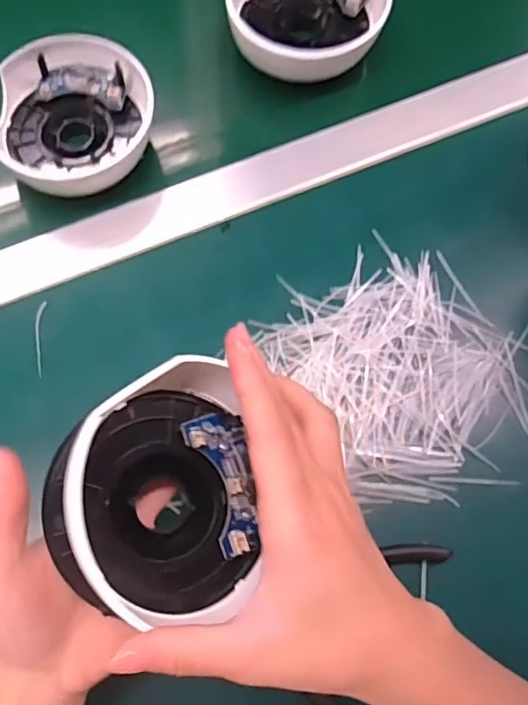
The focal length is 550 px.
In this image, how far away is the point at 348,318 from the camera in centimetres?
37.9

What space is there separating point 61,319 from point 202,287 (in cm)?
10.0

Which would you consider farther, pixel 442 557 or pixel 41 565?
pixel 442 557

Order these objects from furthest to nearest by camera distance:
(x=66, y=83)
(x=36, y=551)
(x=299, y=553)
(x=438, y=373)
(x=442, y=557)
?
1. (x=66, y=83)
2. (x=438, y=373)
3. (x=442, y=557)
4. (x=36, y=551)
5. (x=299, y=553)

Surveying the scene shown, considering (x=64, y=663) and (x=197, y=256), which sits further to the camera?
(x=197, y=256)

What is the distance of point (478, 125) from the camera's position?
0.45 meters

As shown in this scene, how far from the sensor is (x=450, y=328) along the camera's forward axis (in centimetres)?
38.5

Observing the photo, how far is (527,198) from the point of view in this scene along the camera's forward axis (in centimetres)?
43.8

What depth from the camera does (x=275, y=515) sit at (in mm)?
194

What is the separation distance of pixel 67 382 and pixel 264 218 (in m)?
0.18

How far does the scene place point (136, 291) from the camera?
387 millimetres

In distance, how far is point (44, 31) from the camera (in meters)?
0.99

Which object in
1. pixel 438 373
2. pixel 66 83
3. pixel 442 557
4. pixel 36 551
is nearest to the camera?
pixel 36 551

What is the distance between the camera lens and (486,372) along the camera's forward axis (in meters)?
0.38

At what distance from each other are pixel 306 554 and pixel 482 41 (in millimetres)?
1887

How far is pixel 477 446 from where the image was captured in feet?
1.17

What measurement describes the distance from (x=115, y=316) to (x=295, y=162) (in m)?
0.18

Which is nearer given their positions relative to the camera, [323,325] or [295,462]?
[295,462]

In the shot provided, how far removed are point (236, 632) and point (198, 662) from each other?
17 mm

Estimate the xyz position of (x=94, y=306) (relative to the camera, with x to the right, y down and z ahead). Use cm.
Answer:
(-11.7, -3.1, 37.8)

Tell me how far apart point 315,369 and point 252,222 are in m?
0.12

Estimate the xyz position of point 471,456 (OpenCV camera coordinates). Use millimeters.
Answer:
(127, 67, 354)

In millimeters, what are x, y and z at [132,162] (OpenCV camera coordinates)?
(-96, -134, 411)
